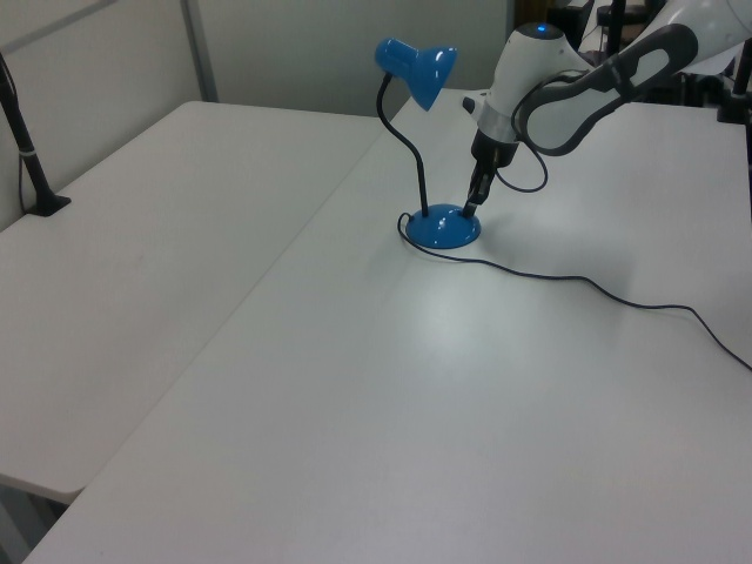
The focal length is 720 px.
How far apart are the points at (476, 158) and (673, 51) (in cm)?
37.3
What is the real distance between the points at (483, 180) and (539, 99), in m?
0.227
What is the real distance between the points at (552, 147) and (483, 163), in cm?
18.9
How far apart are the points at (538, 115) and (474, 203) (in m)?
0.298
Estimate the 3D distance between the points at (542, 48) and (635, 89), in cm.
16.7
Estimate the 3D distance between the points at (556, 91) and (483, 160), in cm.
22.0
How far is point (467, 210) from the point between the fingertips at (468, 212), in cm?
1.9
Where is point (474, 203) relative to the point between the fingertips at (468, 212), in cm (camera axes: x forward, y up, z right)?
-2.8, 1.2, 0.7
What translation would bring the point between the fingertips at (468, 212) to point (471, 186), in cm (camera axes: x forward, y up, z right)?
-5.8, 4.0, -0.1
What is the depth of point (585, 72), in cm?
107.4
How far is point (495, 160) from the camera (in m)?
1.200
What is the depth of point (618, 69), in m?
0.955
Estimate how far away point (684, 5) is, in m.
0.918
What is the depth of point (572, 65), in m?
1.072
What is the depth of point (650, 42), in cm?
92.8
